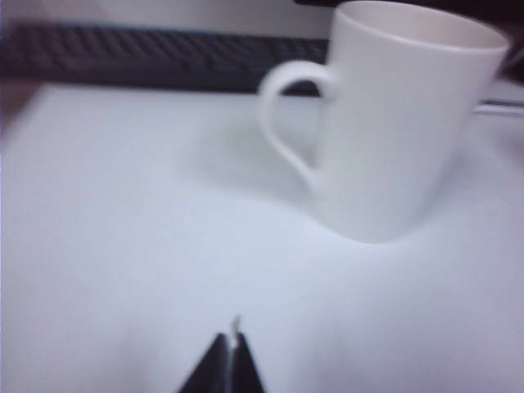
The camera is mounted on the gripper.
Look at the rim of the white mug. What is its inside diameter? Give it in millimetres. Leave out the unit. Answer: 78
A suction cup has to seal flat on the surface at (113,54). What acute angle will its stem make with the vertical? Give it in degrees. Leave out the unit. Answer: 1
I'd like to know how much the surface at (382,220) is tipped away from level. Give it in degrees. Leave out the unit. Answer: 88
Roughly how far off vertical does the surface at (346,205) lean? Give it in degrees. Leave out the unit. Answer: 4
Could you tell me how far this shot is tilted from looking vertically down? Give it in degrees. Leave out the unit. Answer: 51
